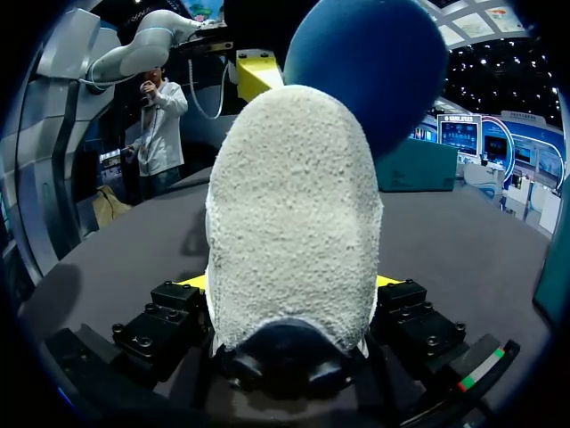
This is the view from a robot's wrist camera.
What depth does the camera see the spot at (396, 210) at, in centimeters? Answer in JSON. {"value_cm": 30.6}
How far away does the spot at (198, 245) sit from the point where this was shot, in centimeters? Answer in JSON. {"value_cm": 20.9}
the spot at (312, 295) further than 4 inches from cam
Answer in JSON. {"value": false}
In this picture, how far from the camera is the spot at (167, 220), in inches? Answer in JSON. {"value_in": 10.9}
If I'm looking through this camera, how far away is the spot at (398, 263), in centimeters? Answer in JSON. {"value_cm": 16.7}
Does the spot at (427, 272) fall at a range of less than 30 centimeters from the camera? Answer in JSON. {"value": true}
